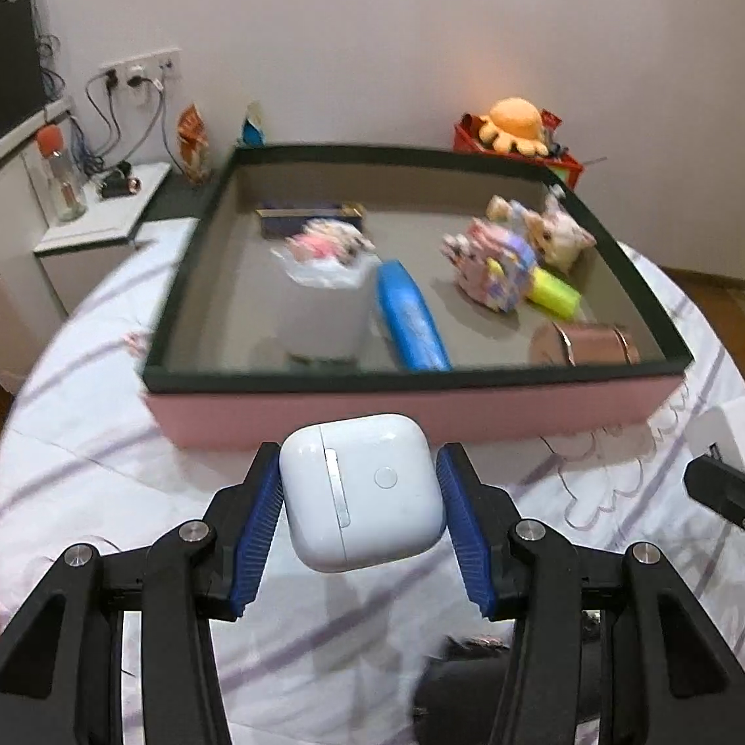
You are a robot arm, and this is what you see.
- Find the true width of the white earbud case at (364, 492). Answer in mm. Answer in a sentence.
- To fit around the white earbud case at (364, 492), the fingers should spread 41 mm.
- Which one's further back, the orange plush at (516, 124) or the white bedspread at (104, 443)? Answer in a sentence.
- Of the orange plush at (516, 124) and the white bedspread at (104, 443), the one sitting further away is the orange plush.
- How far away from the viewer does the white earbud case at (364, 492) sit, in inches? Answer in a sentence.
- The camera is separated from the white earbud case at (364, 492) by 3.9 in.
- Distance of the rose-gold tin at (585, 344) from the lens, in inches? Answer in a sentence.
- The rose-gold tin at (585, 344) sits 7.3 in from the camera.
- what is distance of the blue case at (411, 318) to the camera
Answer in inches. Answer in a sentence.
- In this image, the depth of the blue case at (411, 318) is roughly 9.0 in.
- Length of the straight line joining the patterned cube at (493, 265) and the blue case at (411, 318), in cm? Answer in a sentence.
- In the real scene, the patterned cube at (493, 265) and the blue case at (411, 318) are separated by 6.3 cm, point to point.
